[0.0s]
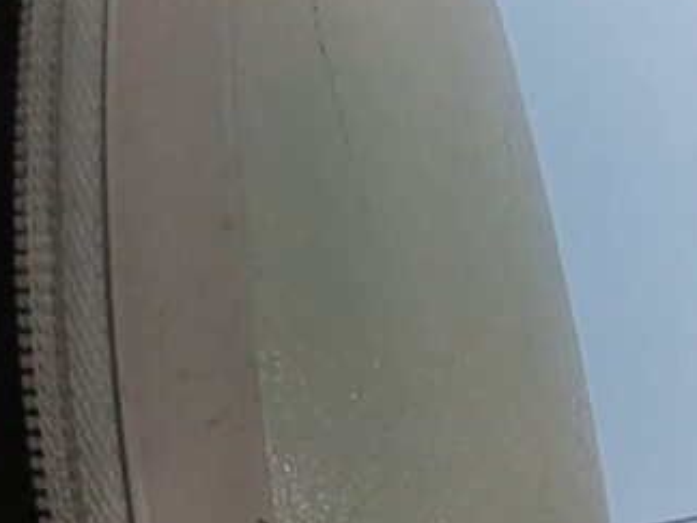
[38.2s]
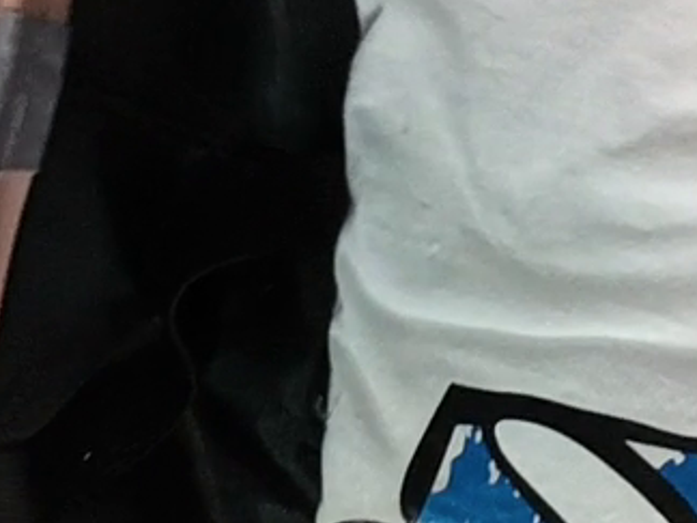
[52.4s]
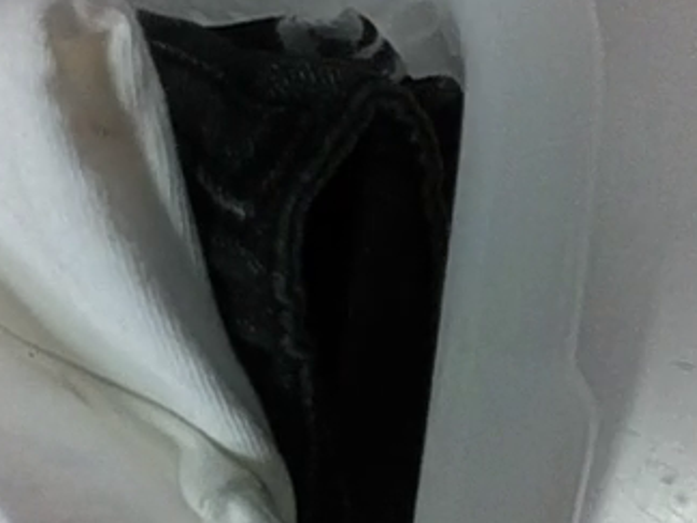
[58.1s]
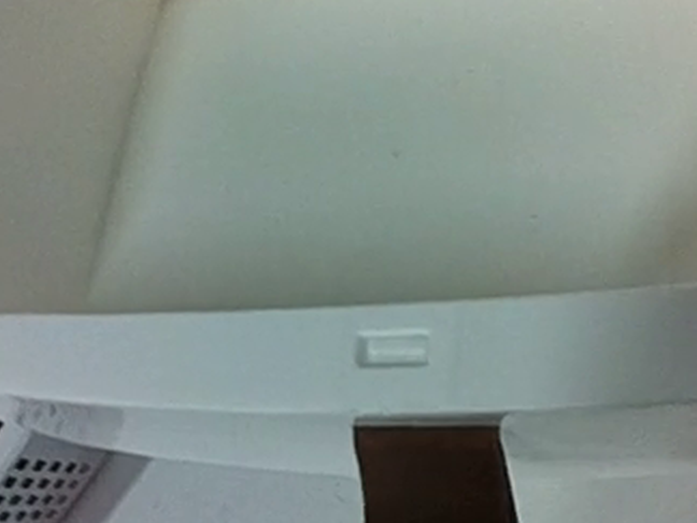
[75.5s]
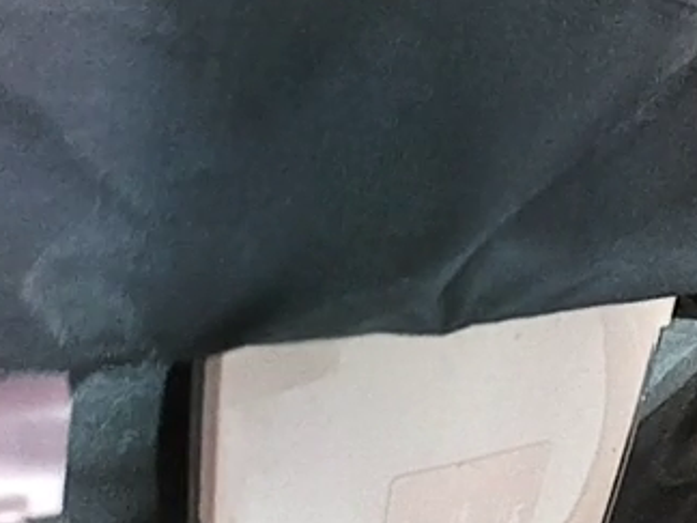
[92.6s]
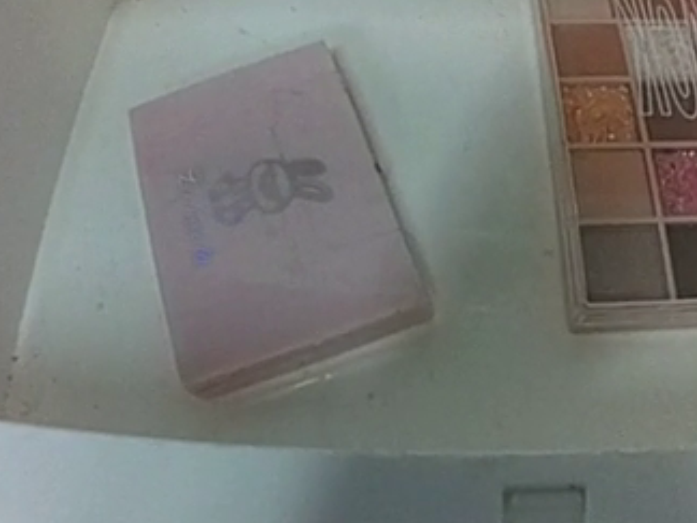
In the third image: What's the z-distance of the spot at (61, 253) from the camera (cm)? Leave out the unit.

10.0

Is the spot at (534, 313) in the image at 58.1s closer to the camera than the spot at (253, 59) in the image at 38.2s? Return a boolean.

True

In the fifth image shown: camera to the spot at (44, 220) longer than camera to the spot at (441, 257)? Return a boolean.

False

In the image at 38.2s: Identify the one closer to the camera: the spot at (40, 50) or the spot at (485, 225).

spot at (40, 50)

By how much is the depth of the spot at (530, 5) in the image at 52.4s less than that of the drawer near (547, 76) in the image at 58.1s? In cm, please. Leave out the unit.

9.6

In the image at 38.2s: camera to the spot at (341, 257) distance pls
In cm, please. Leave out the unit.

19.7

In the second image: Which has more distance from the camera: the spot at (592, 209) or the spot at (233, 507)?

spot at (233, 507)

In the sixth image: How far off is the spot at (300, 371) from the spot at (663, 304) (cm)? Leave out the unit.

7.2

